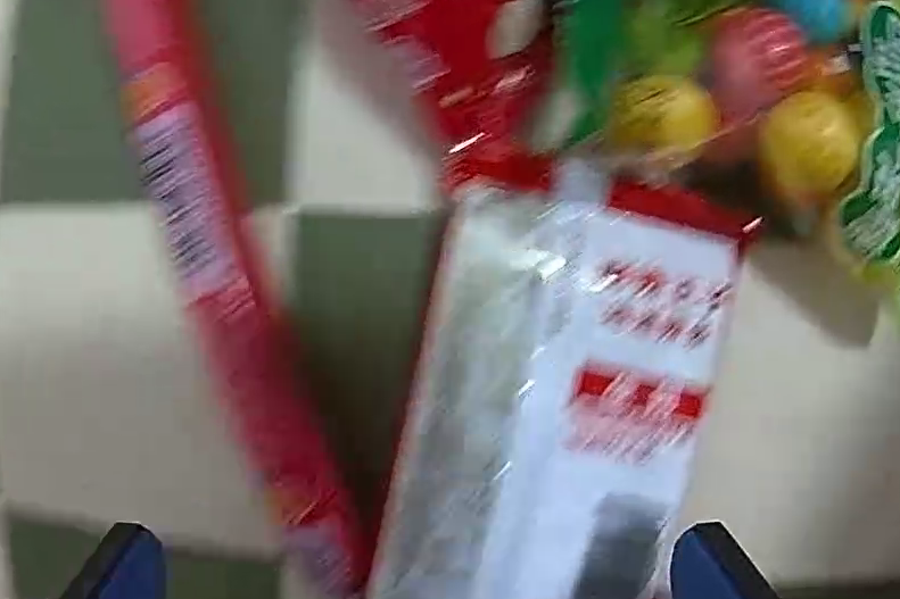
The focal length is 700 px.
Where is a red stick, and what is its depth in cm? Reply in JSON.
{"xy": [215, 267], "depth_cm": 12.7}
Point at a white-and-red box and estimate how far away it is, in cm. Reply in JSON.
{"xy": [523, 471], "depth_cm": 12.2}
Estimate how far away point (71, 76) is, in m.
0.14
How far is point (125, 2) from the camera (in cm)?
12.2
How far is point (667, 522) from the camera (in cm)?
12.3
